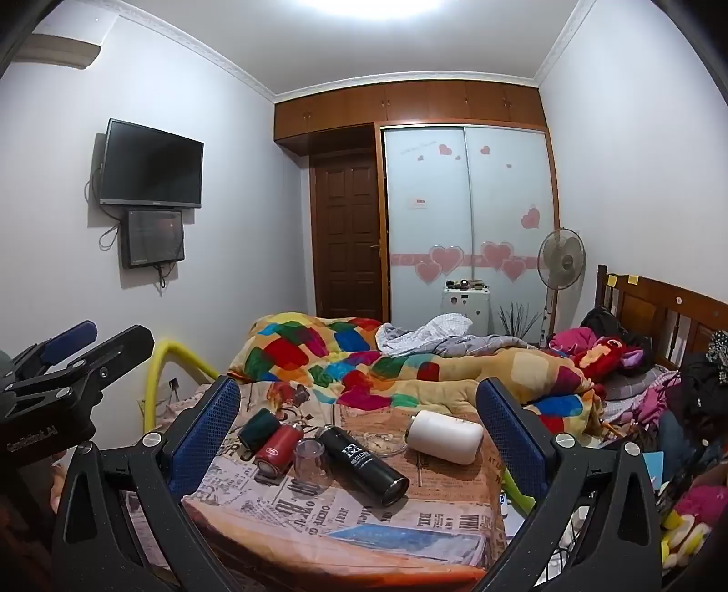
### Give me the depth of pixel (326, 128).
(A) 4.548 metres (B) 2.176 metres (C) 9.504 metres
B

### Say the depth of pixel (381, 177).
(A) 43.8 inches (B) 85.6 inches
B

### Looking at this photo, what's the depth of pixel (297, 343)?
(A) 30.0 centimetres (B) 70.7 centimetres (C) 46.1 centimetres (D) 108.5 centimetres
D

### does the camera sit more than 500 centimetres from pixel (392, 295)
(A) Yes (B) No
B

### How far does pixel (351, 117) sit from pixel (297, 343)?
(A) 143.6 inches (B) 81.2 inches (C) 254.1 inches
B

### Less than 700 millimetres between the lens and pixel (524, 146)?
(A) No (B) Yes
A

